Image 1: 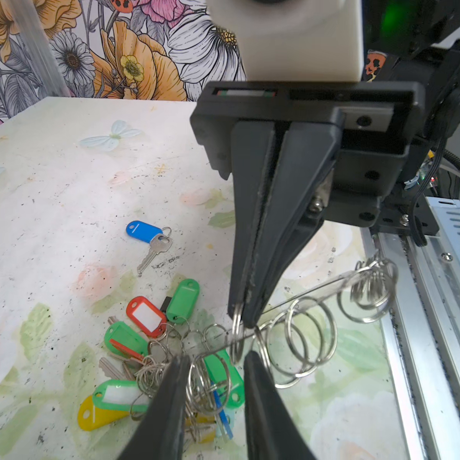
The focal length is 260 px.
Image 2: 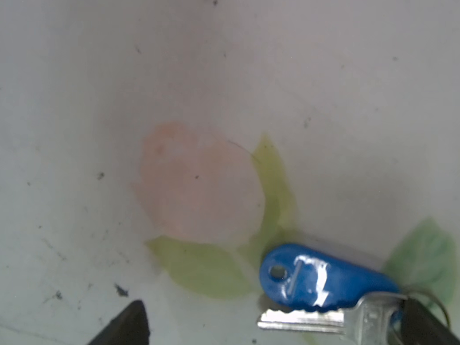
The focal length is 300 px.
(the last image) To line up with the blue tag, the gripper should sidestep right.
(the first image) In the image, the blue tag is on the left.
